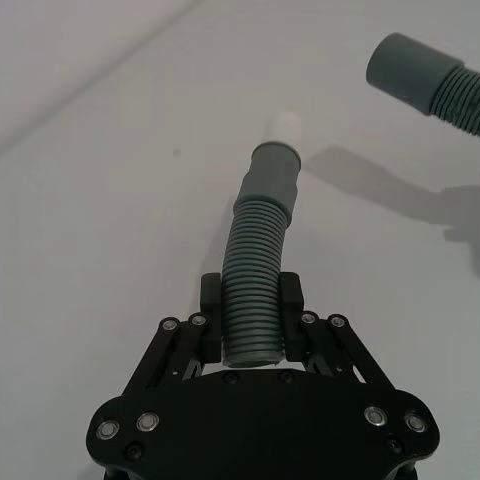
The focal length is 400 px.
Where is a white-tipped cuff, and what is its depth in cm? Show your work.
Pixel: (270, 183)
Endpoints: (251, 155), (299, 170)
Size in pixels = √((299 - 251)² + (170 - 155)²) = 50 px
Actual size ≈ 2.2 cm
Depth = focal length · actual size / size in pixels = 400 · 2.2 / 50 = 17.6 cm
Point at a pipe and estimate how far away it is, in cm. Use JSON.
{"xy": [256, 262], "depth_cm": 14.6}
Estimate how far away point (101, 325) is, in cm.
18.6
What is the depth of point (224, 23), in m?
0.391
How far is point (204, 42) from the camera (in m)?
0.370
